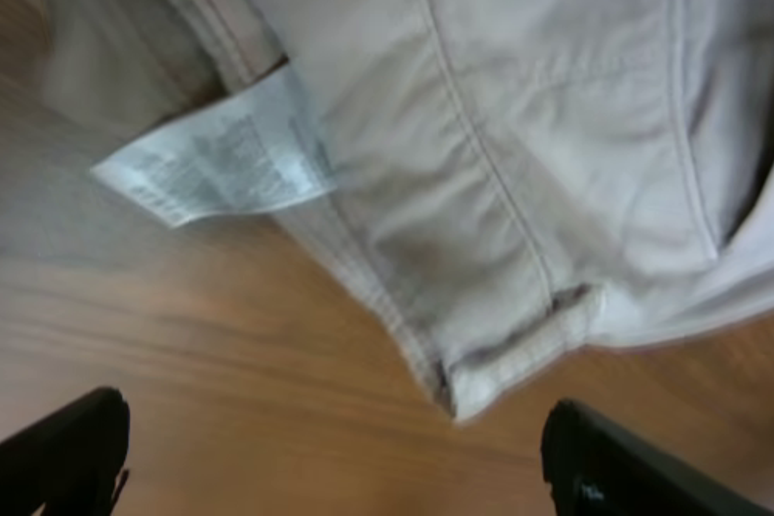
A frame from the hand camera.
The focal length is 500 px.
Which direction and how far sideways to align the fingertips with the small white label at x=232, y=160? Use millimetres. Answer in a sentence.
The lateral offset of the small white label at x=232, y=160 from the gripper fingertips is 34 millimetres to the left.
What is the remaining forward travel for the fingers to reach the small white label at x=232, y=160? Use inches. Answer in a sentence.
The approach depth from the fingertips to the small white label at x=232, y=160 is about 3.4 inches.
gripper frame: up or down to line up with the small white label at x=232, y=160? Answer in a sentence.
In the gripper's frame, pointing straight at the small white label at x=232, y=160 requires the gripper to move up.
